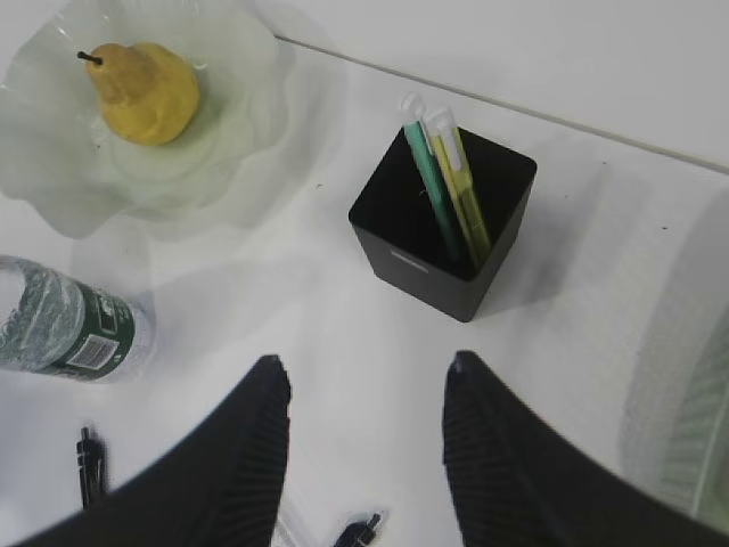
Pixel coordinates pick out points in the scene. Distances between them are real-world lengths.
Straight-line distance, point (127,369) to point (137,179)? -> 15 cm
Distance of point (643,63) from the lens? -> 40 cm
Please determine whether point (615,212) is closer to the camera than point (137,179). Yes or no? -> yes
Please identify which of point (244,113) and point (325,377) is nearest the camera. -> point (325,377)
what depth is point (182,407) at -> 38 cm
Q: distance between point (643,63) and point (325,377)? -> 31 cm
